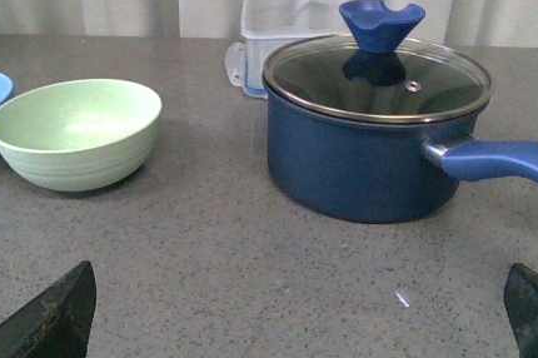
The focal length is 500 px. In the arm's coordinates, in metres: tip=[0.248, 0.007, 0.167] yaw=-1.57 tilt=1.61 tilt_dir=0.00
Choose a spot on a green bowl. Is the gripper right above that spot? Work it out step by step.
Green bowl: pixel (75, 135)
Where the gripper would land: below the image
Gap right in the image ~ -0.169 m
Gap up in the image ~ 0.331 m
Image right, in the arm's axes = (cos(yaw), sin(yaw)) = (cos(-1.57), sin(-1.57)) = (0.001, -1.000)
Image up, in the arm's axes = (-sin(yaw), cos(yaw)) = (1.000, 0.001)
Move = gap right * image right + gap up * image up = -0.169 * (0.001, -1.000) + 0.331 * (1.000, 0.001) = (0.331, 0.169) m
Goal = tip + move = (0.248, 0.007) + (0.331, 0.169) = (0.579, 0.176) m
Length of the move = sqrt(0.331**2 + 0.169**2) = 0.372 m
Lined up (within 0.02 m)? 0.372 >= 0.02, so no
